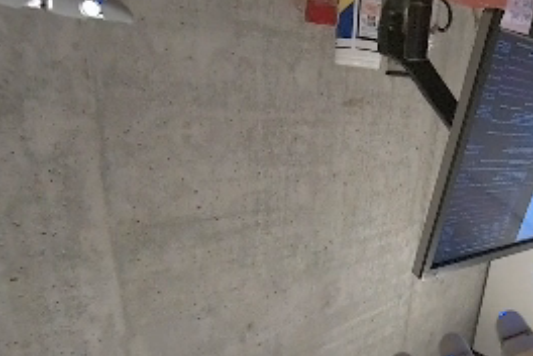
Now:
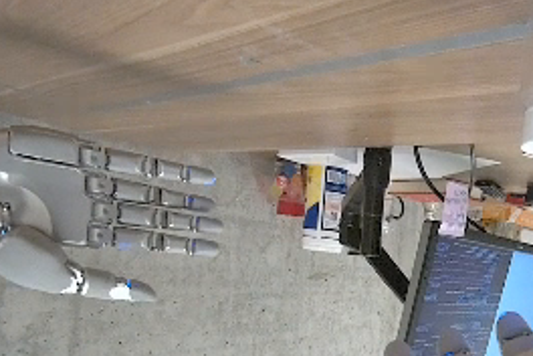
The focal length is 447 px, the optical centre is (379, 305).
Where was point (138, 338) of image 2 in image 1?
[168, 164]
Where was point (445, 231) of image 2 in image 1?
[507, 25]
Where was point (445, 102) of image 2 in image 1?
out of view
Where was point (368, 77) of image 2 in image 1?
out of view
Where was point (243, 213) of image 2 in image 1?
[267, 19]
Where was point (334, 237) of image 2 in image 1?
[372, 48]
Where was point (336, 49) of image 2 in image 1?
out of view
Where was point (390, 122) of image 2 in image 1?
out of view
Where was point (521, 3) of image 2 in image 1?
out of view
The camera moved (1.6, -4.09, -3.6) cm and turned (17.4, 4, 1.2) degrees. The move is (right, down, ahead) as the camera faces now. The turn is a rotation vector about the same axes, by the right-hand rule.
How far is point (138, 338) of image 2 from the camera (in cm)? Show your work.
Match in image 1: (168, 164)
Lens distortion: small, but non-square pixels can throw off triangulation
Depth ≈ 101.3 cm
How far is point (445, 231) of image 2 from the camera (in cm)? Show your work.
Match in image 1: (507, 25)
Lens distortion: small, but non-square pixels can throw off triangulation
Depth ≈ 71.8 cm
